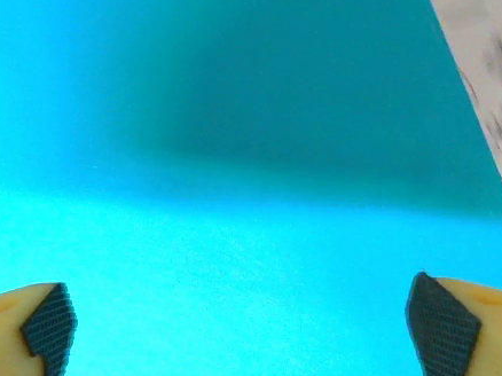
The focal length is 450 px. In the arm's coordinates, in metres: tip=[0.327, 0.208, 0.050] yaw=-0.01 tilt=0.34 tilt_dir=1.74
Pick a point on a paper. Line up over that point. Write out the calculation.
Paper: at (213, 85)
Where the gripper would land: (250, 234)
Error right in the picture ≈ -0.009 m
Error up in the picture ≈ 0.045 m
Picture right, in the arm's axes = (cos(yaw), sin(yaw)) = (cos(-0.01), sin(-0.01)) = (1.000, -0.010)
Picture up, in the arm's axes = (-sin(yaw), cos(yaw)) = (0.010, 1.000)
Move = error right * picture right + error up * picture up = -0.009 * (1.000, -0.010) + 0.045 * (0.010, 1.000) = (-0.009, 0.045) m
New position = tip + move = (0.327, 0.208) + (-0.009, 0.045) = (0.318, 0.253) m
Length of the move = sqrt((-0.009)^2 + 0.045^2) = 0.046 m
Lined up to begin with (within 0.02 m)? 0.046 >= 0.02, so no
